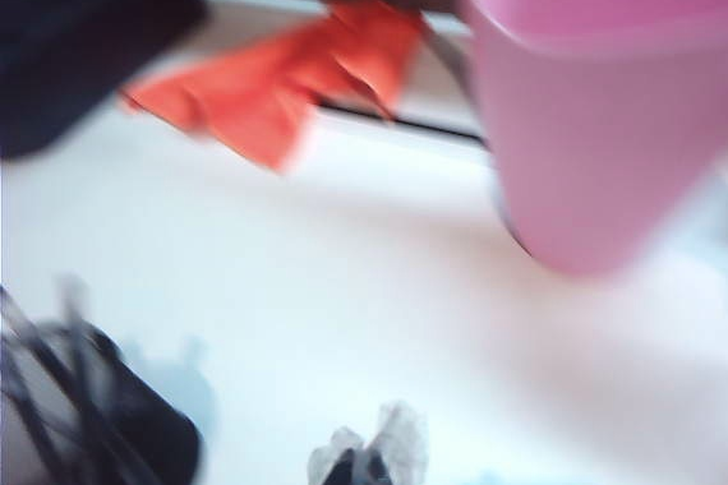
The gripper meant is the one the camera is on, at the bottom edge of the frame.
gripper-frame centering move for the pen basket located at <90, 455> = left 13.7cm, down 13.5cm
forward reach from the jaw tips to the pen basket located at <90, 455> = 10.3cm
